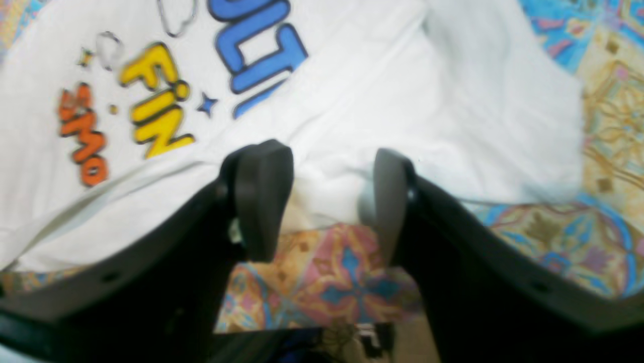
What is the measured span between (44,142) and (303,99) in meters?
0.332

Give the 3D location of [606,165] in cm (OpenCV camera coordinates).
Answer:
(16.1, -0.9, 15.4)

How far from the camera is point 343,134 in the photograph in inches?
8.04

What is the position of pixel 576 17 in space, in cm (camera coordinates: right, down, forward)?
(14.7, -9.5, 15.7)

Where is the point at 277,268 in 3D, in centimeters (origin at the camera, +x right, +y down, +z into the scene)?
(-3.7, 7.2, 22.8)

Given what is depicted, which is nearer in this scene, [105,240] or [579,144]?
[579,144]

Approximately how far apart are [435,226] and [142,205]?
0.286 m

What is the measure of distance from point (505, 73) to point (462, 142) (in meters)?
0.048

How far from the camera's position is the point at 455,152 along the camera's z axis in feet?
0.588

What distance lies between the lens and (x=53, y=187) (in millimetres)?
318

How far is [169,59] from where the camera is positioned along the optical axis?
25.5 cm

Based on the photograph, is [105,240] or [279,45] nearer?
[279,45]

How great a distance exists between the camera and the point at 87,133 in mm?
295

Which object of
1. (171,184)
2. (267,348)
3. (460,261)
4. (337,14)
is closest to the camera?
(460,261)

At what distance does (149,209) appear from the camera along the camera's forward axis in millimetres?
269

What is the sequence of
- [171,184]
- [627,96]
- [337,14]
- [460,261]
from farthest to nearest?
[171,184] > [337,14] > [627,96] > [460,261]

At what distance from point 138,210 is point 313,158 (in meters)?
0.192

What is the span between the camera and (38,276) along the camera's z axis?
0.313 metres

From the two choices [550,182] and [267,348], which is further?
[267,348]

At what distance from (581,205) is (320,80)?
183 mm

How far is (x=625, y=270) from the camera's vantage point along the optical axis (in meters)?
0.152

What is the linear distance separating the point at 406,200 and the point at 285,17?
19.7 centimetres

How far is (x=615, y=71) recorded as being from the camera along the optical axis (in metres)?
0.152
